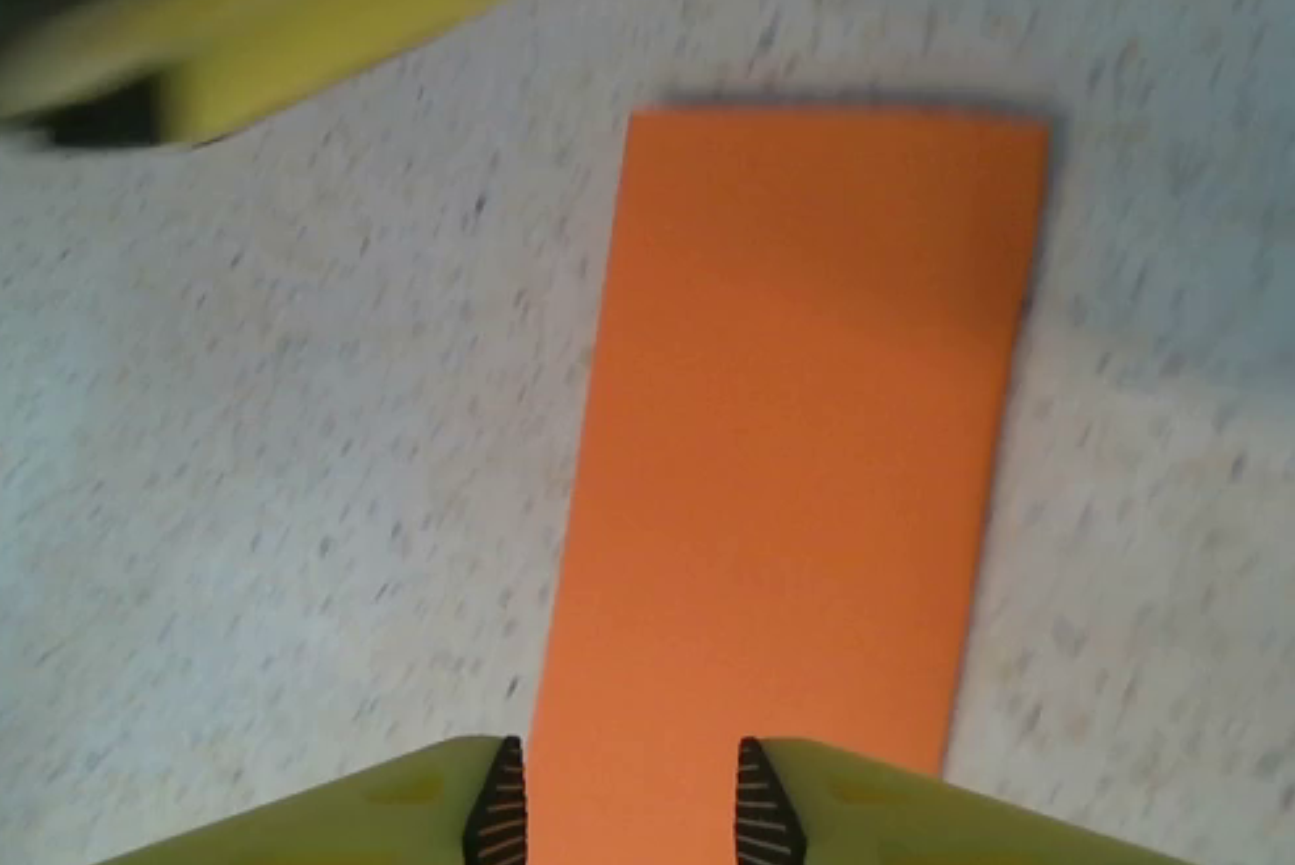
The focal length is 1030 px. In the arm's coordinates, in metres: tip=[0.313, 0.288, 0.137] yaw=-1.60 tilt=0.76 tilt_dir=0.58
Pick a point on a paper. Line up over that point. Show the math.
Paper: pixel (812, 500)
Going straight down, the gripper lands at: (943, 655)
Error right in the picture ≈ -0.026 m
Error up in the picture ≈ 0.031 m
Picture right, in the arm's axes = (cos(yaw), sin(yaw)) = (cos(-1.60), sin(-1.60)) = (-0.029, -1.000)
Picture up, in the arm's axes = (-sin(yaw), cos(yaw)) = (1.000, -0.029)
Move = error right × picture right + error up × picture up = -0.026 × (-0.029, -1.000) + 0.031 × (1.000, -0.029) = (0.032, 0.025) m
Target = tip + move = (0.313, 0.288) + (0.032, 0.025) = (0.345, 0.313) m
Distance to move = √(0.032² + 0.025²) = 0.041 m
Lined up before the move (within 0.02 m)? 0.041 ≥ 0.02, so no
